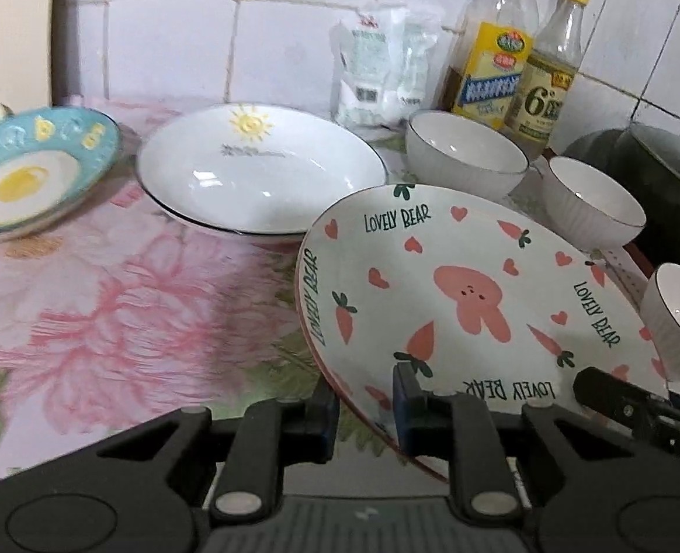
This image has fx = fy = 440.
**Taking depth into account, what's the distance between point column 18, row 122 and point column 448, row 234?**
Point column 18, row 122 and point column 448, row 234 sit about 424 millimetres from each other.

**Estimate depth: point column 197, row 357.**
Looking through the camera, point column 197, row 357 is about 237 millimetres away.

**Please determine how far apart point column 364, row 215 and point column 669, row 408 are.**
Measured in 3D, the distance from point column 364, row 215 to point column 669, row 408 is 178 millimetres.

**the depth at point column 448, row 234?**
From the look of it, point column 448, row 234 is 255 millimetres from the camera.

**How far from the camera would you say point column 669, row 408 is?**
Measured from the camera, point column 669, row 408 is 139 millimetres away.

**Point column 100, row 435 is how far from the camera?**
The camera sees point column 100, row 435 at a depth of 190 millimetres.

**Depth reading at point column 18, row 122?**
The z-distance from the camera to point column 18, row 122 is 335 millimetres.

